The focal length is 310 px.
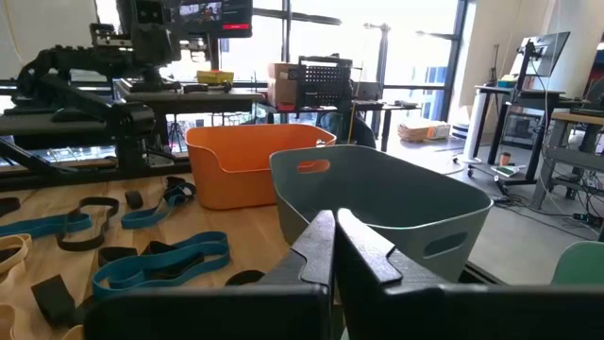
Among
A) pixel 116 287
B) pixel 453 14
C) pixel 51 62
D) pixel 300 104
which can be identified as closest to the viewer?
pixel 116 287

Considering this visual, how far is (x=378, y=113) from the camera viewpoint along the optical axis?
3.693m

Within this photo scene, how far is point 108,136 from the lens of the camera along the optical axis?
24.73 inches

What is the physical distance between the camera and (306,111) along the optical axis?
2.534 metres

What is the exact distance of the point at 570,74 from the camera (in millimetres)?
2948

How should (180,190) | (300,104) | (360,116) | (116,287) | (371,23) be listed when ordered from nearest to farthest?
(116,287) → (180,190) → (300,104) → (360,116) → (371,23)

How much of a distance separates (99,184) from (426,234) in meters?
0.644

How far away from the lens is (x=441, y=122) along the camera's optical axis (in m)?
5.010

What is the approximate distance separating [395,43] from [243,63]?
215.4 cm

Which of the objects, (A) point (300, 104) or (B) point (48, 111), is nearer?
(B) point (48, 111)

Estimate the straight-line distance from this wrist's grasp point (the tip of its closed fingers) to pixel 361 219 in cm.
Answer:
42.2

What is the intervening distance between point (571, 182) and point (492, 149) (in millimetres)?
875

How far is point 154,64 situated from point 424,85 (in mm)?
4744

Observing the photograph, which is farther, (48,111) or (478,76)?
(478,76)

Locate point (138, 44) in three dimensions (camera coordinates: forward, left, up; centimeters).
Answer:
(47.7, 26.6, 19.8)

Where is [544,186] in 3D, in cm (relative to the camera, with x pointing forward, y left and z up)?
(268.8, -210.1, -13.8)

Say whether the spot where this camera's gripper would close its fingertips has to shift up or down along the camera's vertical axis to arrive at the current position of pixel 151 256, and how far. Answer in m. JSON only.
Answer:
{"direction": "down", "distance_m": 0.080}

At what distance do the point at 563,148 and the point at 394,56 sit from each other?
2427 millimetres

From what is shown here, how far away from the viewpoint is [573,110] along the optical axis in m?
2.608

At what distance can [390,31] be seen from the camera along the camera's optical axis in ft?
13.469

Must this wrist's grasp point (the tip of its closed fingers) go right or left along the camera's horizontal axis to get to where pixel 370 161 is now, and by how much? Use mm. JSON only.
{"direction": "right", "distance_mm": 95}

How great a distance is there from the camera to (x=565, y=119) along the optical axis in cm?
251.0

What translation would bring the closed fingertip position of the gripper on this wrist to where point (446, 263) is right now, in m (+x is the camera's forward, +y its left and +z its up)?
(0.200, -0.131, -0.075)

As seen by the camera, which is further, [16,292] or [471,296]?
[16,292]

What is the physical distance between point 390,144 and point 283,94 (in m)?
2.572

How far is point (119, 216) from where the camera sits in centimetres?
49.9

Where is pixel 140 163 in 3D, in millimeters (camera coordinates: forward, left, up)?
(669, 368, 16)
